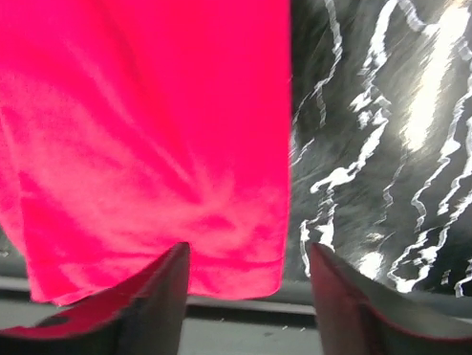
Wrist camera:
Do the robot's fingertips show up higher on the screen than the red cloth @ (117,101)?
no
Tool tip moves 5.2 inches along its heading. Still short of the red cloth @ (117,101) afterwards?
no
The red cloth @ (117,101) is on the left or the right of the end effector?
left
